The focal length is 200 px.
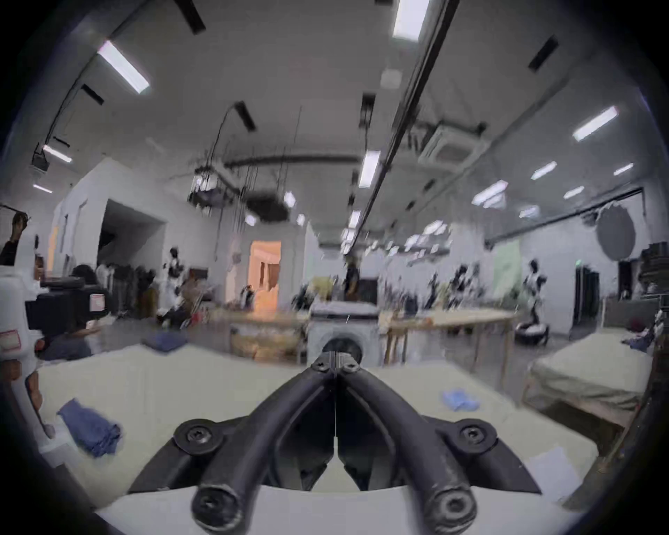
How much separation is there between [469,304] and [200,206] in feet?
27.192

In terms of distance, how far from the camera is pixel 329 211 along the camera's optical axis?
368.23 inches

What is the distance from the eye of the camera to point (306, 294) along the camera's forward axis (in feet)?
9.993

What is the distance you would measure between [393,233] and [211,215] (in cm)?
783.2

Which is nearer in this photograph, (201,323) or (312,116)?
(201,323)

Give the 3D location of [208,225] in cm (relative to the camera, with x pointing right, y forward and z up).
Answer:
(-417.0, 560.8, 137.9)

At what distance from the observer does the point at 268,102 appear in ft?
11.993

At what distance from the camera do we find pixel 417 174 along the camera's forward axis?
21.956ft

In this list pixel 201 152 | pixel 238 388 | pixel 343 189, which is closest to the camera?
pixel 238 388

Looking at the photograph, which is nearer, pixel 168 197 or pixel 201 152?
pixel 168 197

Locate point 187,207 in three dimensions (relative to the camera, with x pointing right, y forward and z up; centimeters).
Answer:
(-429.2, 460.7, 177.5)

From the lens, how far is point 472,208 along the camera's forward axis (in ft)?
19.405

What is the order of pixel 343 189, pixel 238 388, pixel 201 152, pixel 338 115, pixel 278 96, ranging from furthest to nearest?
1. pixel 343 189
2. pixel 201 152
3. pixel 338 115
4. pixel 278 96
5. pixel 238 388

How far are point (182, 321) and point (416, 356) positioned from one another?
4.283 meters

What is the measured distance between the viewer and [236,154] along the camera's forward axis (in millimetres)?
5626

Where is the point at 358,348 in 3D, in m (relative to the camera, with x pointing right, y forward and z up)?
(0.208, 1.603, -0.690)

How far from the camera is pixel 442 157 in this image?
2840 millimetres

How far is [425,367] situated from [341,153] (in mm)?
6483

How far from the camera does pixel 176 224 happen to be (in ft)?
13.790

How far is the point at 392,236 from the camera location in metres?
9.127

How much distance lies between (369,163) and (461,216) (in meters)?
4.491

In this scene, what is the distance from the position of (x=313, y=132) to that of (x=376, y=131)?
6.005 feet

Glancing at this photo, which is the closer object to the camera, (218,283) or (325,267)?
(218,283)
